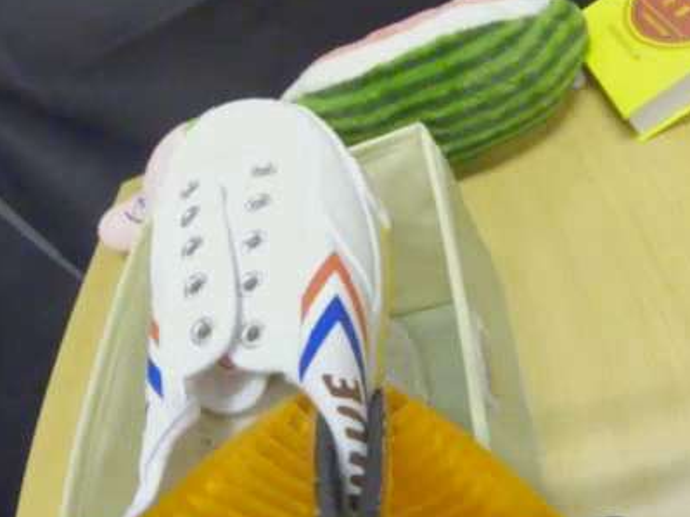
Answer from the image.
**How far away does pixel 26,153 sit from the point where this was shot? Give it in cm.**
79.9

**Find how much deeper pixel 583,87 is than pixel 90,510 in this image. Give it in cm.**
28.1

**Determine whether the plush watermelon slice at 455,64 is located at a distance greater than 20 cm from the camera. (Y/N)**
Y

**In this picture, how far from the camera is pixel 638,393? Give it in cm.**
28.6

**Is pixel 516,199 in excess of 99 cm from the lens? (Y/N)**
N

